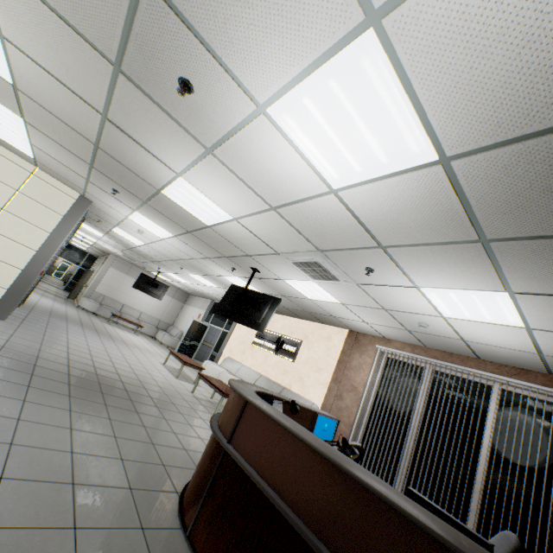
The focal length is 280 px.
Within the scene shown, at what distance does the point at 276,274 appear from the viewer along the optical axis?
600cm

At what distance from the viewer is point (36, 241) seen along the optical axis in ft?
21.0

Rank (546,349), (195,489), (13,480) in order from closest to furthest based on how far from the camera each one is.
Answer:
(13,480) < (195,489) < (546,349)

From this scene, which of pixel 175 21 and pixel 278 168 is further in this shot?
pixel 278 168

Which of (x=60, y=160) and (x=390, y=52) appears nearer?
(x=390, y=52)

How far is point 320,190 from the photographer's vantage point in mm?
2805

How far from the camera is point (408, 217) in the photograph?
2.61m

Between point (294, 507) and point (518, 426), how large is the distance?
508 cm

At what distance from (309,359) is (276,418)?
21.1ft

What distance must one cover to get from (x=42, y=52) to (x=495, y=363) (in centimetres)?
788

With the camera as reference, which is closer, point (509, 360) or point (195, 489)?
point (195, 489)

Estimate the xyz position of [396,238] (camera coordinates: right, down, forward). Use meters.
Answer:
(1.29, -0.42, 2.99)

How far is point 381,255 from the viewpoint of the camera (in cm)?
344

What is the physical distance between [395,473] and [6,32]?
860cm

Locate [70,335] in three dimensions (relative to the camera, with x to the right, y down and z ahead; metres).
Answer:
(-5.60, 1.61, 7.52)

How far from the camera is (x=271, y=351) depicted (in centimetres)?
969

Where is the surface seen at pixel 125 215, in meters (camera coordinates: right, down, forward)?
(-3.75, -1.51, 6.88)

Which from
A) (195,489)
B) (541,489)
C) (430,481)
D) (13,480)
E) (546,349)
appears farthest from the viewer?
(430,481)

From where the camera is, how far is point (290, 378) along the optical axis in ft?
28.0

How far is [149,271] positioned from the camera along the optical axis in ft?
52.1

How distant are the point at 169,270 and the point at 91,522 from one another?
420 inches

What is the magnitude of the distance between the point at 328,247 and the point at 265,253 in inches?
62.1

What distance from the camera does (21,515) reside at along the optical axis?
185 centimetres
